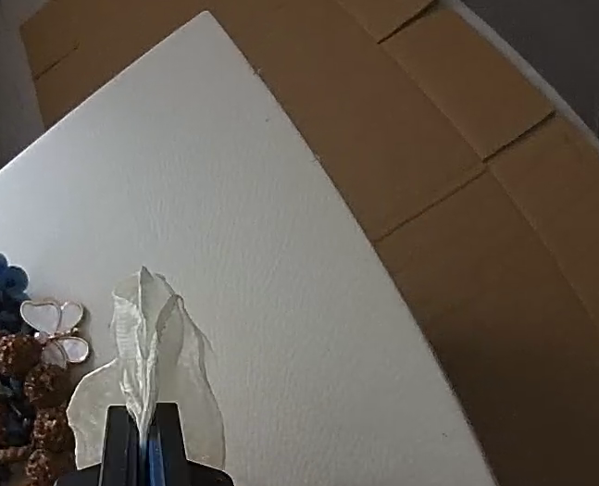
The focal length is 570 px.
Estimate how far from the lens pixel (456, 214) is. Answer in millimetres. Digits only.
657
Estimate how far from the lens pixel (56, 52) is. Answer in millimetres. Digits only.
1063
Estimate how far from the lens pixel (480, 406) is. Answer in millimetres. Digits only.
564
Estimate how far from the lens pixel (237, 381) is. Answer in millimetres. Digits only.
193
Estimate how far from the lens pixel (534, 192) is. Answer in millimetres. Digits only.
634
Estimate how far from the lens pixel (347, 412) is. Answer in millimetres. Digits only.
175
